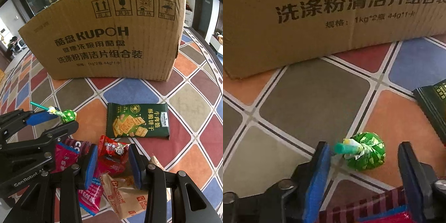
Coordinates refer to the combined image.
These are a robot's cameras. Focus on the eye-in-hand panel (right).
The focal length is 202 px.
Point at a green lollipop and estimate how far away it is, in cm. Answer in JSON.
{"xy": [366, 155], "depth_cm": 11.0}
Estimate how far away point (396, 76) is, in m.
0.165
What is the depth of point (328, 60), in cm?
16.5
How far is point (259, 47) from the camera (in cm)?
12.1
